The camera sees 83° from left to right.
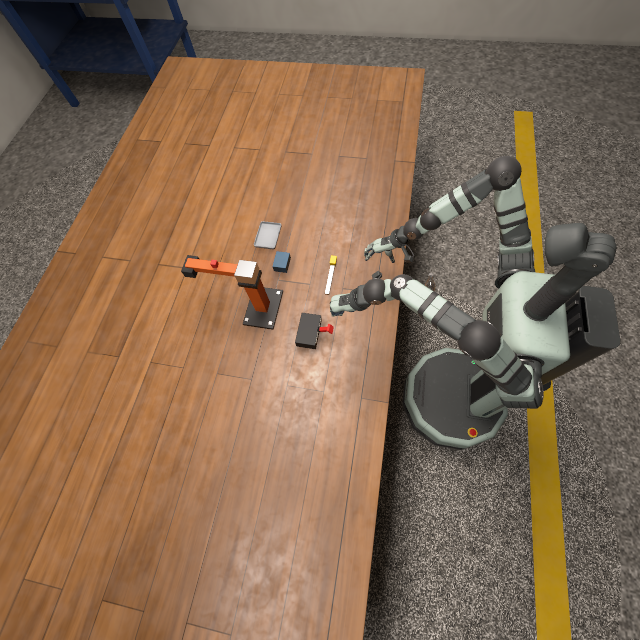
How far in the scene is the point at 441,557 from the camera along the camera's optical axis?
182.1 cm

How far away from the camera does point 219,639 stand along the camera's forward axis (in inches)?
41.93

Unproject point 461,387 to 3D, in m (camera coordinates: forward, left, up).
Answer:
(1.920, -0.749, -0.357)

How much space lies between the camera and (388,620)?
173.1 cm

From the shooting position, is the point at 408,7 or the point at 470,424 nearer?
the point at 470,424

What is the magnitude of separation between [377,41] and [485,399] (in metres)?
3.73

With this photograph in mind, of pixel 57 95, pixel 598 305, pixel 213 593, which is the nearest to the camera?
pixel 598 305

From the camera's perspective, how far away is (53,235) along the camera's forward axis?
2858mm

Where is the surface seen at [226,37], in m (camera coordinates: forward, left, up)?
(3.837, 0.989, 2.988)

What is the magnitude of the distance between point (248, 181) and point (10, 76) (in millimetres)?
3219

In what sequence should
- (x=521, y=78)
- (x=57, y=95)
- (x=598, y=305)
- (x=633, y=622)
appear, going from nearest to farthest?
1. (x=598, y=305)
2. (x=633, y=622)
3. (x=521, y=78)
4. (x=57, y=95)

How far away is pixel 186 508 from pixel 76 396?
0.63 metres

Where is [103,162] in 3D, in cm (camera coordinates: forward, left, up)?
(316.6, 188.9, 137.4)

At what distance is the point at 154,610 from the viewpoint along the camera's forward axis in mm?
1104

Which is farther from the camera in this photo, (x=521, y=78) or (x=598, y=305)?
(x=521, y=78)

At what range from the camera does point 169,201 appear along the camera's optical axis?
5.872 feet

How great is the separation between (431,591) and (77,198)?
367.2cm

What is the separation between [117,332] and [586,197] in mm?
3193

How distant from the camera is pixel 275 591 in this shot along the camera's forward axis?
3.624ft

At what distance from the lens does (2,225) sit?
9.632 feet

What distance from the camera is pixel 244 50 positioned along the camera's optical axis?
3.72m

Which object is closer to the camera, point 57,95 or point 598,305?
point 598,305

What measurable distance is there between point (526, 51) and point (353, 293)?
3.92 meters
